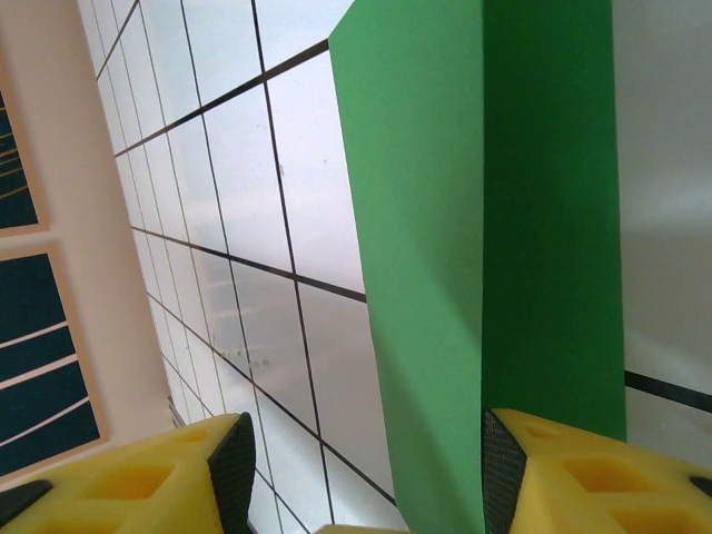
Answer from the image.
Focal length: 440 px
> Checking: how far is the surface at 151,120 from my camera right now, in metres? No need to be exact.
~0.40 m
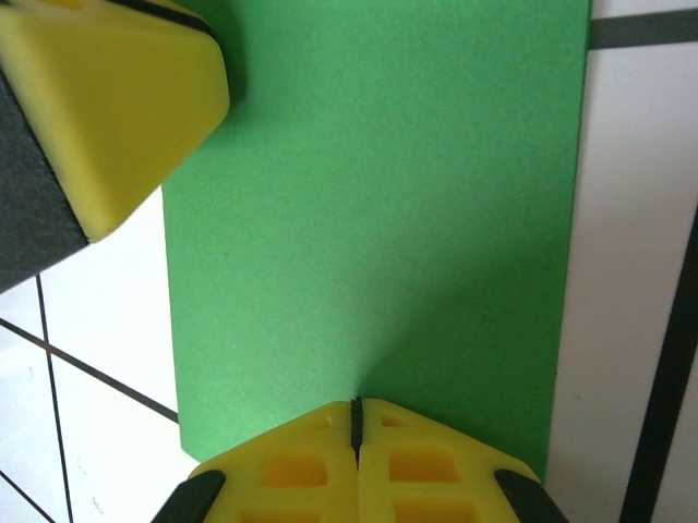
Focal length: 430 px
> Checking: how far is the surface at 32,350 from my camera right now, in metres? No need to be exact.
~0.19 m
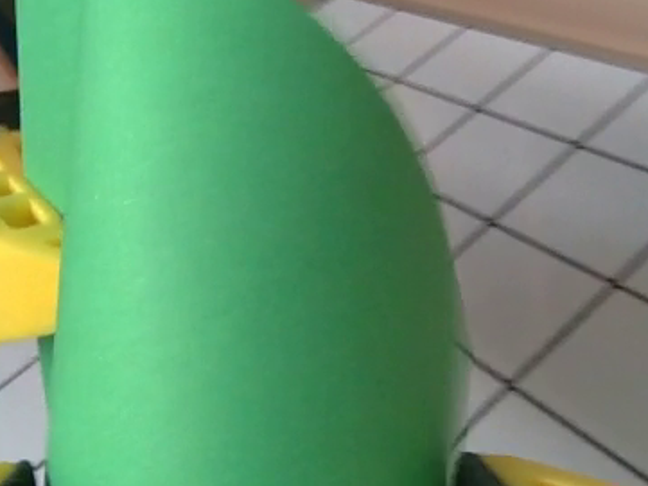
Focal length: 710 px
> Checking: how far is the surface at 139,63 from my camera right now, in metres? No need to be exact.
~0.08 m
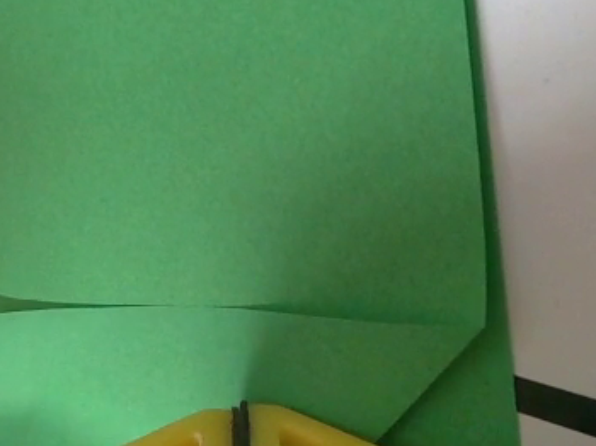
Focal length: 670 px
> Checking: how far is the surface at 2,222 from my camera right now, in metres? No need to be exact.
~0.12 m
